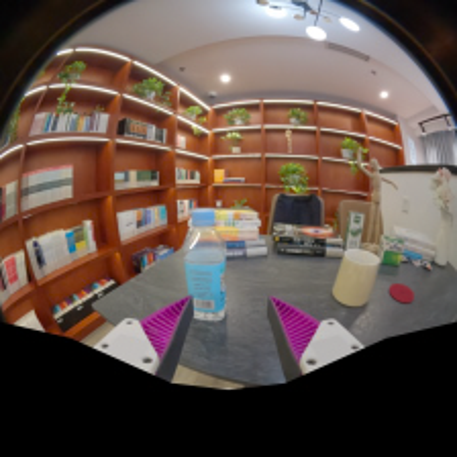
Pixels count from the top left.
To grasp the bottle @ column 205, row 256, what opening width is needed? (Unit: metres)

About 0.054 metres

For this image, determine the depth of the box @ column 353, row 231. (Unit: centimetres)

About 46.7 centimetres

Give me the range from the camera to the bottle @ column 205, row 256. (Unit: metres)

About 0.227 metres

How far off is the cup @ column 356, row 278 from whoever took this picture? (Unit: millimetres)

About 230 millimetres

